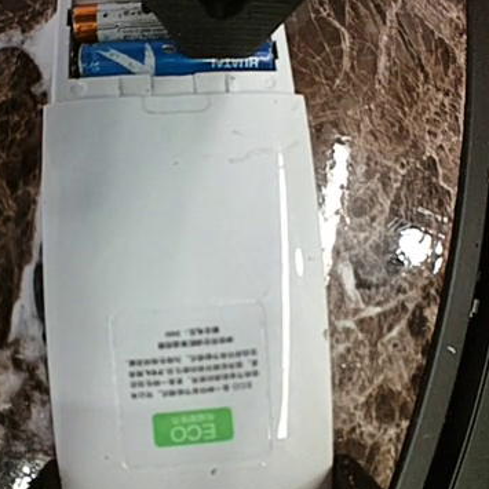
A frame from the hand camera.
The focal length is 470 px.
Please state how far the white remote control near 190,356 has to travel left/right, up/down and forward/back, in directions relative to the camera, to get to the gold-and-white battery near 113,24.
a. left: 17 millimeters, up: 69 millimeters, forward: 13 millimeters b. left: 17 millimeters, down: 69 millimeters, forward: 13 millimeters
a
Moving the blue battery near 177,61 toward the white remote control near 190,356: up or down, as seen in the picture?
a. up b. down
b
